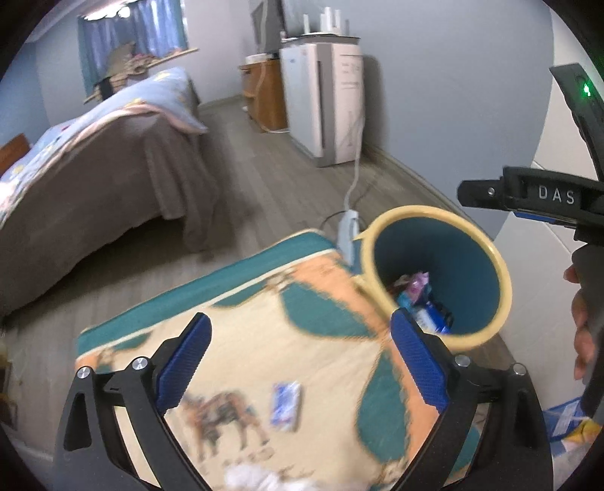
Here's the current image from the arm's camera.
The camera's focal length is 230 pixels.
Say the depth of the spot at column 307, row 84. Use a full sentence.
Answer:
The spot at column 307, row 84 has a depth from the camera of 74.6 cm.
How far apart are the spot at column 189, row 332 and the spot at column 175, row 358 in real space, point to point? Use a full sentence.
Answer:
Going straight from the spot at column 189, row 332 to the spot at column 175, row 358 covers 1.7 cm.
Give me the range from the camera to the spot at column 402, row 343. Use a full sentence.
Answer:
The picture puts the spot at column 402, row 343 at a depth of 9.6 cm.
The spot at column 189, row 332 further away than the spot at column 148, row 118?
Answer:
no
